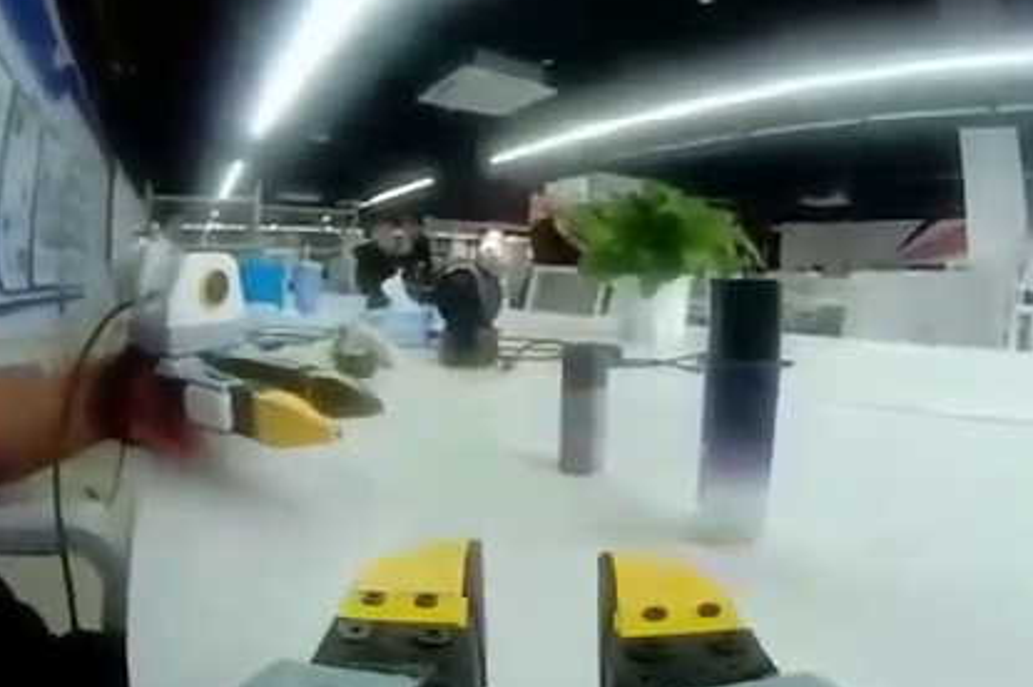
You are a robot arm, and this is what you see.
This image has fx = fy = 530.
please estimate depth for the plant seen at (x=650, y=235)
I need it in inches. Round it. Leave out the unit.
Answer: 38
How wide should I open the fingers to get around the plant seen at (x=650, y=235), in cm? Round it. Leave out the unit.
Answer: 18
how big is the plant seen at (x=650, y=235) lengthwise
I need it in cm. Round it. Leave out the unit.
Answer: 31
